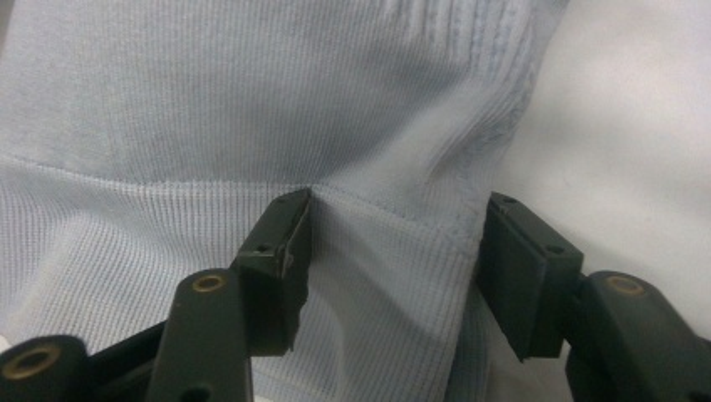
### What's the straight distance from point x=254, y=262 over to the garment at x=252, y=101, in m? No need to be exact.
About 0.05 m.

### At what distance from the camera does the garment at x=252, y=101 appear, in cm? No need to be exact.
10 cm from the camera.

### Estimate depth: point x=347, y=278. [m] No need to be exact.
About 0.10 m from the camera.

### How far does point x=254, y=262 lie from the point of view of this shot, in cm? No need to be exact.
Maybe 7 cm.

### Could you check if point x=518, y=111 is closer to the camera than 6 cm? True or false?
false

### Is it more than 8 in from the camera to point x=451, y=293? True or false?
false

